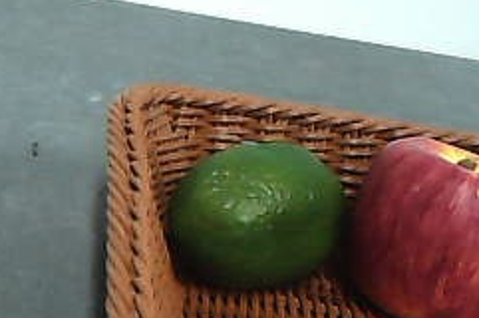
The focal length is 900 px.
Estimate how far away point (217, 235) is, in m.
0.339
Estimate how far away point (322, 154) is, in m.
0.411
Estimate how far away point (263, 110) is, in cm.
40.6
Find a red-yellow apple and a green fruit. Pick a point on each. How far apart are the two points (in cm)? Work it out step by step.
Red-yellow apple: pixel (450, 219), depth ≈ 33.2 cm
Green fruit: pixel (255, 211), depth ≈ 33.7 cm
Difference in the image plane ≈ 7.0 cm
Depth difference = 33.7 - 33.2 = 0.5 cm
Straight-line distance = √(difference in the image plane² + depth difference²) = √(7.0² + 0.5²) = 7.0 cm
